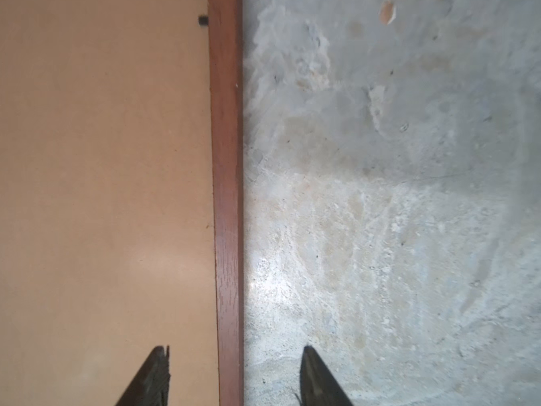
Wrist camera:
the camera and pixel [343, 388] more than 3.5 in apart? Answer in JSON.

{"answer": true}

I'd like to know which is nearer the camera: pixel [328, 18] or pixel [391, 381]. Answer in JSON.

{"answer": "pixel [328, 18]"}

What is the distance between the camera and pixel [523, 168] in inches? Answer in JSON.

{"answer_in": 6.2}

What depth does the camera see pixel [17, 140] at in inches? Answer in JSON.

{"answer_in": 7.1}

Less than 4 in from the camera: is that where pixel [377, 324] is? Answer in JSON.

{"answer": false}

